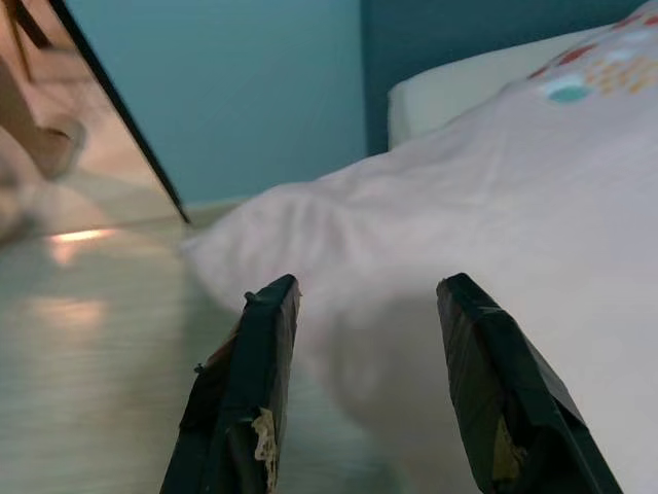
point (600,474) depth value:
6.0 cm
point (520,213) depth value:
21.3 cm
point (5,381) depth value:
83.7 cm
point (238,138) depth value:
82.4 cm
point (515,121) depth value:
25.5 cm
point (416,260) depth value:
20.1 cm
